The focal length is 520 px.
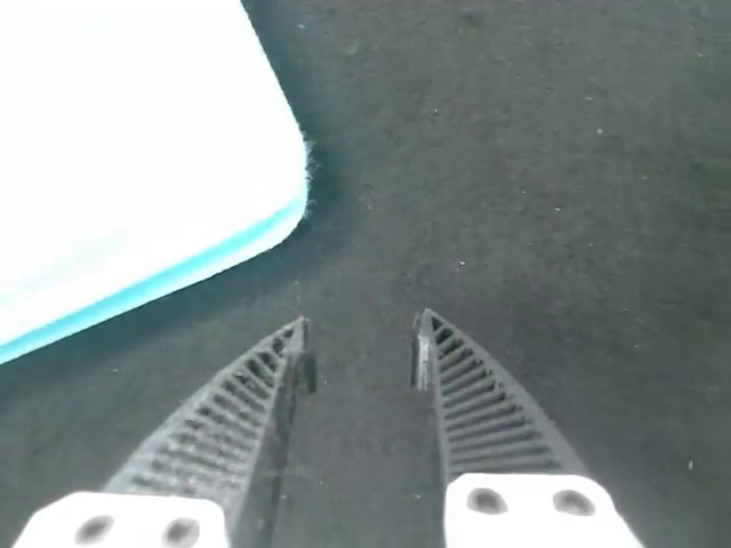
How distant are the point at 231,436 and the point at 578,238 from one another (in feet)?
0.470

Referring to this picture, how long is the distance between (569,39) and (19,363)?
0.244m

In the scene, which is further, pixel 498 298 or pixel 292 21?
pixel 292 21

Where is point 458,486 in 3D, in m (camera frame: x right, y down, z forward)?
(0.015, 0.033, 0.078)

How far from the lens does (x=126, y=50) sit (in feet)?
0.703

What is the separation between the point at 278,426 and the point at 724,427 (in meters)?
0.147

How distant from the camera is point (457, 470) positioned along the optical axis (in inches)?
3.38

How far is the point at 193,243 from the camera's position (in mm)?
181

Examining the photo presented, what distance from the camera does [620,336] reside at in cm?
17.5

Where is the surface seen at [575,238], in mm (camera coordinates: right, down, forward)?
(78, -11, 186)

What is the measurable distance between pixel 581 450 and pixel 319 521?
3.42 inches

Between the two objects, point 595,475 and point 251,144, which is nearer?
point 595,475

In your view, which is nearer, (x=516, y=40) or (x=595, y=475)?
(x=595, y=475)

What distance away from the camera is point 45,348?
0.618 ft

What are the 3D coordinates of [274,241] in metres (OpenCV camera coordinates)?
(-0.031, -0.010, 0.194)

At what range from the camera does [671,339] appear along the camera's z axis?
0.570 ft

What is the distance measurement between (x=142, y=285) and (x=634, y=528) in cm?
17.9

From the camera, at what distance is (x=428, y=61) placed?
0.211m

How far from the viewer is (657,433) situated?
0.166m

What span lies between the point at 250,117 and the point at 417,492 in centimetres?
15.0

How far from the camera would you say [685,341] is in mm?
173
